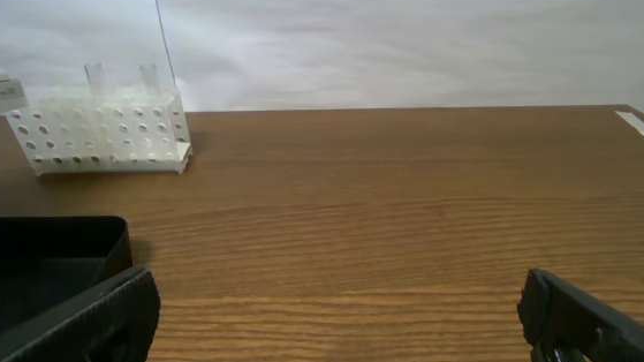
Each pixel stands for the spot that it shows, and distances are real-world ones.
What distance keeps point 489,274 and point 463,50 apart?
0.40 metres

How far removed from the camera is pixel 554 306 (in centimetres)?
8.1

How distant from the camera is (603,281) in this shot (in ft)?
1.03

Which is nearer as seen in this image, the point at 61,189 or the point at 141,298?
the point at 141,298

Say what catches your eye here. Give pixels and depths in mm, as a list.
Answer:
- rack (103, 135): 447 mm

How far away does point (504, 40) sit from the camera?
57.7 cm

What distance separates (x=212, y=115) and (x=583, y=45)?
0.61 meters

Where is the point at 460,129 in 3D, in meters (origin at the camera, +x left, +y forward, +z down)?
(-0.211, 0.564, -0.078)

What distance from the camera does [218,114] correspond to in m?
0.61

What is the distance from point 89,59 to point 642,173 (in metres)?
0.78

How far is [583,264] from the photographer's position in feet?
1.09

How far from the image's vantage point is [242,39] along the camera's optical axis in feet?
1.86

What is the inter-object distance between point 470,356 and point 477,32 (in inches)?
19.21

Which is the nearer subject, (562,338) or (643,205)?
(562,338)

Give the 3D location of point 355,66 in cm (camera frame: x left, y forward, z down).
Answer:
(-5.4, 59.6, -18.3)

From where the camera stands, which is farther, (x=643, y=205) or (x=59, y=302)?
(x=643, y=205)

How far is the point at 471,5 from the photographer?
546 mm

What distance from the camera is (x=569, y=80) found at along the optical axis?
2.015ft
